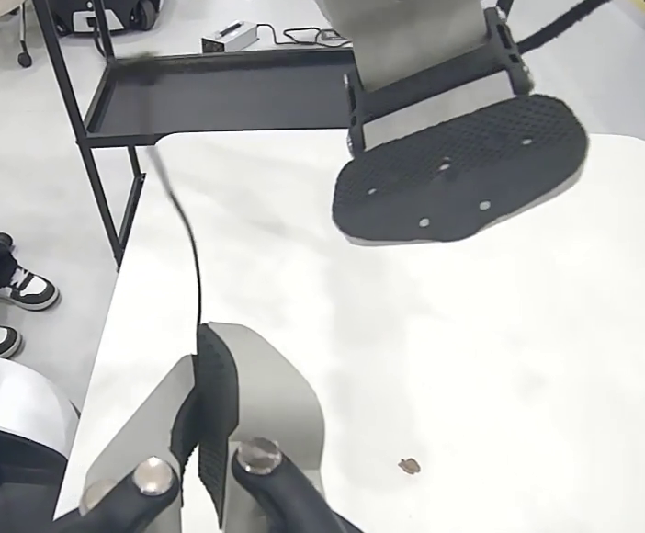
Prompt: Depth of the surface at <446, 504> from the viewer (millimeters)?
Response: Estimated at 295 mm.

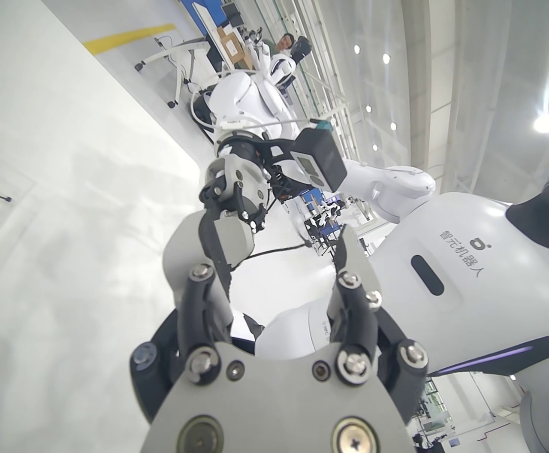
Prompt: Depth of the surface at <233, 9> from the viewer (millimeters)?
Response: Estimated at 3000 mm.

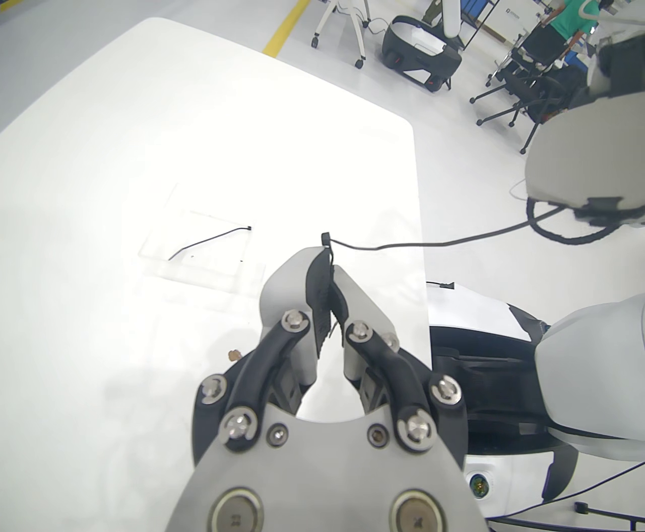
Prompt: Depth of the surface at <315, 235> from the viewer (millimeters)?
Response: Estimated at 337 mm.

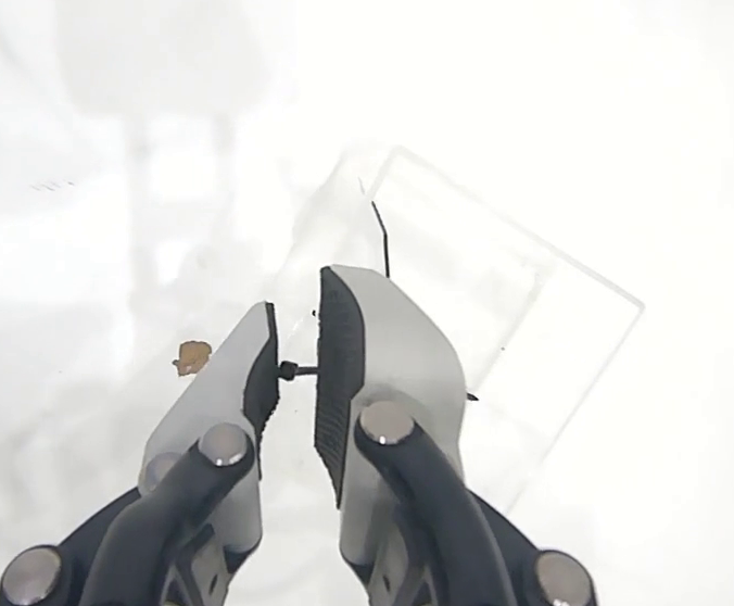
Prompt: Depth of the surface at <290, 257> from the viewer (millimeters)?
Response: Estimated at 181 mm.

